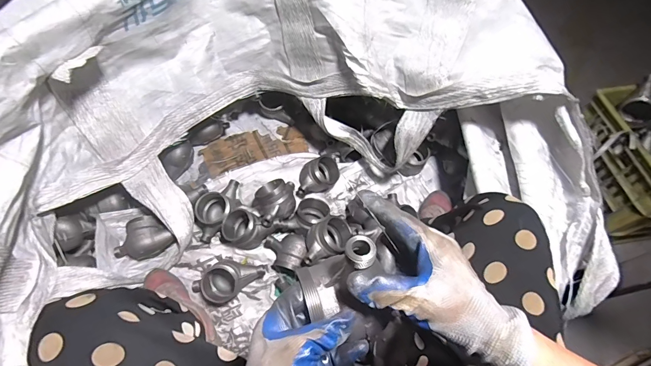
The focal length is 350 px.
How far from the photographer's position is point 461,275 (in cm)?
27.2

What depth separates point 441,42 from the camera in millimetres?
743

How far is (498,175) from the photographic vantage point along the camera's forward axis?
74.6 centimetres

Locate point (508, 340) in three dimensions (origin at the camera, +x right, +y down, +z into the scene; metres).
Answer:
(0.137, 0.118, 0.259)

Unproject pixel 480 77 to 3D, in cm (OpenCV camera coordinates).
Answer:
(31.0, -21.1, 68.9)

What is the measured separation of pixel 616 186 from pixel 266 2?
98.9 cm

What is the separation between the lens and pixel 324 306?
30.4 centimetres

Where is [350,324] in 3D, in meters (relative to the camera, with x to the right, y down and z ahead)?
(0.021, 0.118, 0.288)

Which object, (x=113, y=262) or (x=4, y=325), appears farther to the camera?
(x=113, y=262)

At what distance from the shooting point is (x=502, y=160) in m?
0.773

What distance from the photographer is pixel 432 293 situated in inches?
10.61

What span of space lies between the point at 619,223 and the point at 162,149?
1198 mm

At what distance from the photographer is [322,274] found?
0.323 m

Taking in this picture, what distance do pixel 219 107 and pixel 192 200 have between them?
24.2 centimetres

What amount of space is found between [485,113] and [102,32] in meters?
0.800

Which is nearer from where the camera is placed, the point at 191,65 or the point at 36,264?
the point at 36,264

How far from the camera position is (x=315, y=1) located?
0.709 m

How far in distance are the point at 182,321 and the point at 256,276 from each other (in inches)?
11.53

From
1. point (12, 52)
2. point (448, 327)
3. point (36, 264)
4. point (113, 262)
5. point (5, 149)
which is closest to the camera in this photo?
point (448, 327)

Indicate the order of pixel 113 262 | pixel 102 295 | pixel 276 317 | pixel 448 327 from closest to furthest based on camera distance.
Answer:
pixel 448 327
pixel 276 317
pixel 102 295
pixel 113 262

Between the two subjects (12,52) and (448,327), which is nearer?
(448,327)

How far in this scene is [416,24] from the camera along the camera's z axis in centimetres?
75.0

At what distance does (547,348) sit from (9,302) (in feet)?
2.686
